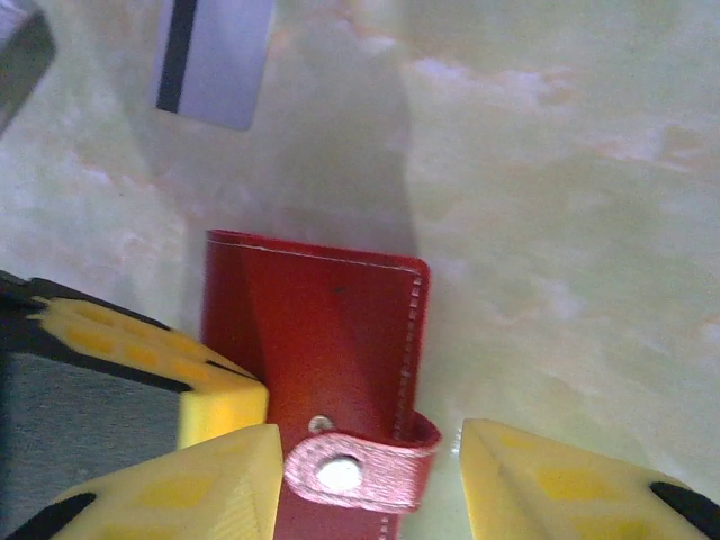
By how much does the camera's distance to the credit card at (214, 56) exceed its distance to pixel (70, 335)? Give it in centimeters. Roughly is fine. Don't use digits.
Six centimetres.

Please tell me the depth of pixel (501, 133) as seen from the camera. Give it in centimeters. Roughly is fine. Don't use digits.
Eleven centimetres.

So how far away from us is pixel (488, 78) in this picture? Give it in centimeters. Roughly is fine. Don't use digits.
Eleven centimetres.

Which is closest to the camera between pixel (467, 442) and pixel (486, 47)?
Pixel (467, 442).

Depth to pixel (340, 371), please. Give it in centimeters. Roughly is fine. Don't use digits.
Twelve centimetres.

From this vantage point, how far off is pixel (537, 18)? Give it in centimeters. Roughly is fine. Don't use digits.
Eleven centimetres.

